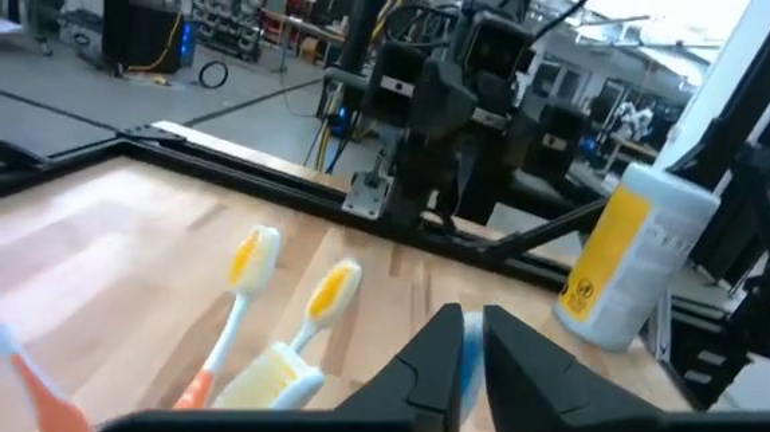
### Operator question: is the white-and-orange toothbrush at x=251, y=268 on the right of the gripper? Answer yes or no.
no

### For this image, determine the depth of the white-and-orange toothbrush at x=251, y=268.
17.8 cm

